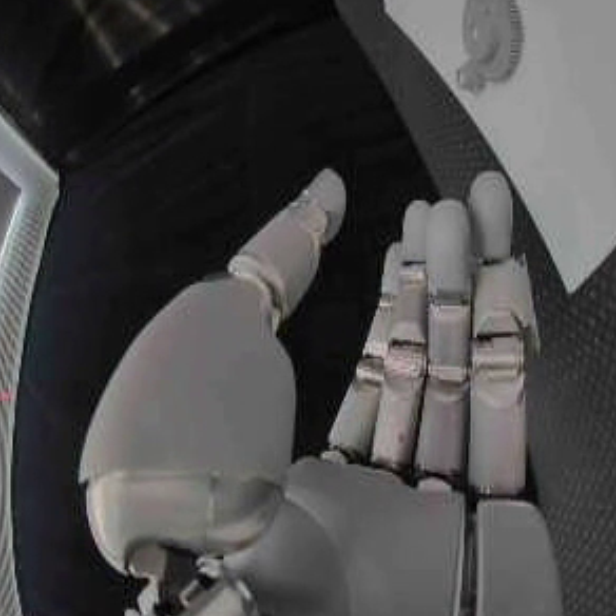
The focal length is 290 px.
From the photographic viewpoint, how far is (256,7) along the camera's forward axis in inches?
41.85

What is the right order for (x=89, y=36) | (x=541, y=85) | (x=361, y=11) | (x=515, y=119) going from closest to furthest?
1. (x=541, y=85)
2. (x=515, y=119)
3. (x=361, y=11)
4. (x=89, y=36)

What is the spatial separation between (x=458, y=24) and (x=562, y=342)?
0.800 feet

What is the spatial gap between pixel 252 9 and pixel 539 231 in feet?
4.881

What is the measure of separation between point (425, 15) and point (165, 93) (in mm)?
1607

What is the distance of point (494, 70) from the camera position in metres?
0.157

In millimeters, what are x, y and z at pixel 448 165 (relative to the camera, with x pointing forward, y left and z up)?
(330, -184, 149)

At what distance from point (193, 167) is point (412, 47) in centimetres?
102.1

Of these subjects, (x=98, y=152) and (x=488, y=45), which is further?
(x=98, y=152)

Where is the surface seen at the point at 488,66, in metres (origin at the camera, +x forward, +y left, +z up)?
(0.162, -0.139, 0.148)

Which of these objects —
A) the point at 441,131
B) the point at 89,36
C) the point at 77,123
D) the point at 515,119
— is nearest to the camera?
the point at 515,119

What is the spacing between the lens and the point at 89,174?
1333 mm

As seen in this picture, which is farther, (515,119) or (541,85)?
(515,119)

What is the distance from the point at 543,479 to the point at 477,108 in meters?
0.322

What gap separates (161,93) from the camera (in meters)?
1.318

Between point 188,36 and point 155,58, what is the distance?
0.201m

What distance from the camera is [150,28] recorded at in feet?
3.195

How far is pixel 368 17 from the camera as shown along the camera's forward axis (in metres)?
0.449

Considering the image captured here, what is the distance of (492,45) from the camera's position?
0.143 m

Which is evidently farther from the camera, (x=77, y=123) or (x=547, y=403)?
(x=77, y=123)

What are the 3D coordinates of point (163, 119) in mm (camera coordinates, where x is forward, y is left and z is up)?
(1300, 788, 813)

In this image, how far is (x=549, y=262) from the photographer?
17.6 centimetres

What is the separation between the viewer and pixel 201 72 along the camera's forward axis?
51.30 inches
